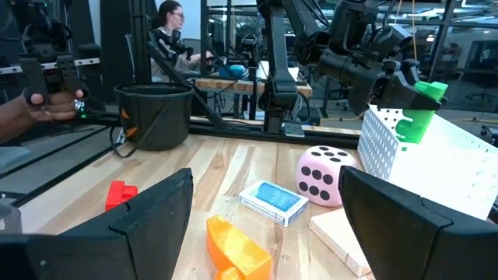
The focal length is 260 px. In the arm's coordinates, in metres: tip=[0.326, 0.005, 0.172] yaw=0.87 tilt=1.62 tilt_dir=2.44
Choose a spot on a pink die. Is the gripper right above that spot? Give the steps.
Pink die: pixel (322, 159)
Where the gripper would land: below the picture
Offset right in the picture: about 0.111 m
Offset up in the picture: about 0.274 m
Picture right, in the arm's axes = (cos(yaw), sin(yaw)) = (cos(0.87), sin(0.87)) = (0.645, 0.764)
Picture up, in the arm's axes = (-sin(yaw), cos(yaw)) = (-0.764, 0.645)
Move = offset right * picture right + offset up * picture up = 0.111 * (0.645, 0.764) + 0.274 * (-0.764, 0.645) = (-0.138, 0.262) m
Target = tip + move = (0.326, 0.005) + (-0.138, 0.262) = (0.188, 0.267) m
Length of the move = sqrt((-0.138)^2 + 0.262^2) = 0.296 m
Lined up (within 0.02 m)? 0.296 >= 0.02, so no
